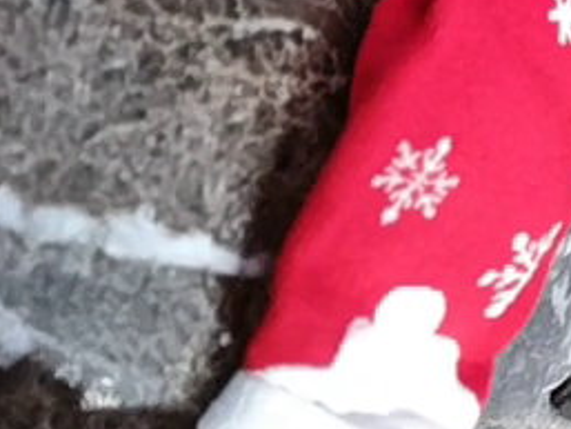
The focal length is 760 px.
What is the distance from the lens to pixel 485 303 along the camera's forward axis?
0.132 m

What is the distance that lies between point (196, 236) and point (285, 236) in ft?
0.054

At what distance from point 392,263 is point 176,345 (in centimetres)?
3.4

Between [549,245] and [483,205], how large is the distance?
0.027 metres

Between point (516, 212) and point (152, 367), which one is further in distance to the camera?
point (516, 212)

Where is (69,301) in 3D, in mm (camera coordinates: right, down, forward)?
(-25, 10, 86)

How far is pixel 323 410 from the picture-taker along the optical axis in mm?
109

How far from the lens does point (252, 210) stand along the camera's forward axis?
0.103 m

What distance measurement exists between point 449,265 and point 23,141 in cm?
7.2

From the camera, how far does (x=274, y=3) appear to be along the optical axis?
9.4cm

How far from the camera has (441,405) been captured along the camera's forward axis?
5.06 inches

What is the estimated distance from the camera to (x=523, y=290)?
139mm

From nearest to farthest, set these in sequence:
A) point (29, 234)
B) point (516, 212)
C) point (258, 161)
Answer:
point (29, 234) < point (258, 161) < point (516, 212)

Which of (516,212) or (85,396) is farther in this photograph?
(516,212)

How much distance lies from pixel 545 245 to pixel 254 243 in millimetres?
63

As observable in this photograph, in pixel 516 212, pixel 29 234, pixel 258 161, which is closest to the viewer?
pixel 29 234

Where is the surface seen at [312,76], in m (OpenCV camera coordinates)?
(0.004, -0.019, 0.103)

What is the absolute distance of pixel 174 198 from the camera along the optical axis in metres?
0.092

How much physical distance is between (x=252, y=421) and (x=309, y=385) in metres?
0.010

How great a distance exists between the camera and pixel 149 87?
0.085 m

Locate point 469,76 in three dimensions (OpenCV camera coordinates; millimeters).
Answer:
(27, -20, 108)

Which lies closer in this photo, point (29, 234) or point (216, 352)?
point (29, 234)

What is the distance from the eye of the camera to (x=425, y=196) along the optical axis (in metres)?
0.112
